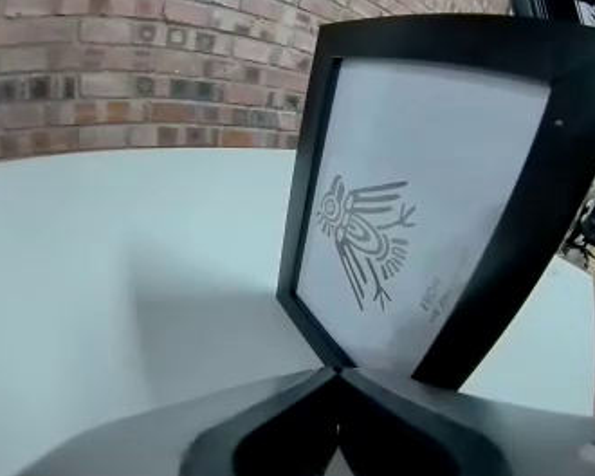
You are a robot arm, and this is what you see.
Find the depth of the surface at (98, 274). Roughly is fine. 0.17 meters
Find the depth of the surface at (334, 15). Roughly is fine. 0.70 meters
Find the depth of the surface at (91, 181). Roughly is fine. 0.29 meters
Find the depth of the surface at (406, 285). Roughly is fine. 0.11 meters
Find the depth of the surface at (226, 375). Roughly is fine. 0.13 meters
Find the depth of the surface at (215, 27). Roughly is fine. 0.58 meters
